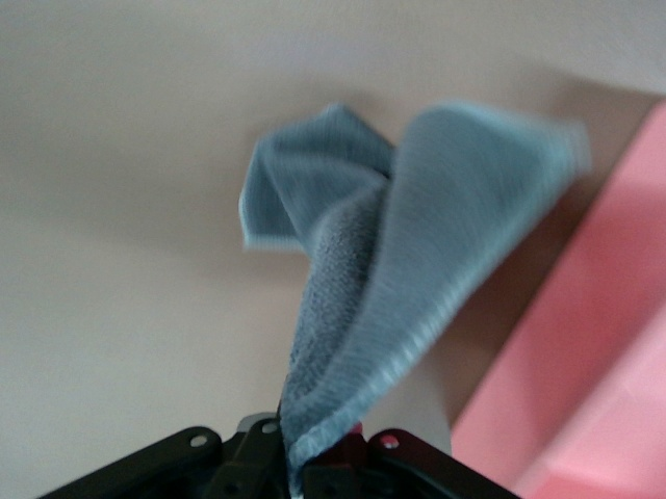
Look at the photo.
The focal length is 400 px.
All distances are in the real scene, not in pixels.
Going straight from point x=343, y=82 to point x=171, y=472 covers twenty-one centimetres.
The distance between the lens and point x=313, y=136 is twenty-four centimetres.
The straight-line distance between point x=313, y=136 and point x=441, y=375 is twenty-one centimetres.
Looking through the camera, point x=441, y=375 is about thirty-two centimetres away.
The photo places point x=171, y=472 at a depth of ten centimetres.
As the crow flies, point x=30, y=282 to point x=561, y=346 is thirty-eight centimetres.
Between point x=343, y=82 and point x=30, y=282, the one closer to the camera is point x=343, y=82.
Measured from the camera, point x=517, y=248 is twenty-seven centimetres away.
